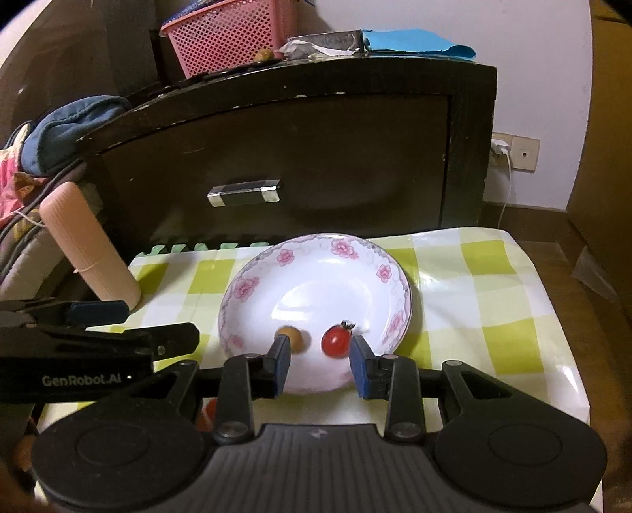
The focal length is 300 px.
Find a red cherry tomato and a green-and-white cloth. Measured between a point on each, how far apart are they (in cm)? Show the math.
Red cherry tomato: pixel (334, 344), depth ≈ 24.1 cm
Green-and-white cloth: pixel (481, 305), depth ≈ 25.9 cm
Gap across the image ≈ 15.1 cm
Depth gap = 25.9 − 24.1 = 1.8 cm
Total distance = √(gap across the image² + depth gap²) = √(15.1² + 1.8²) = 15.2 cm
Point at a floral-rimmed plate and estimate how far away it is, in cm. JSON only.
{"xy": [310, 283], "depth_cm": 31.7}
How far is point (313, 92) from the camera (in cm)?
24.1
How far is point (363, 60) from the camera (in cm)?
21.0
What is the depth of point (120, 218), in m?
0.401
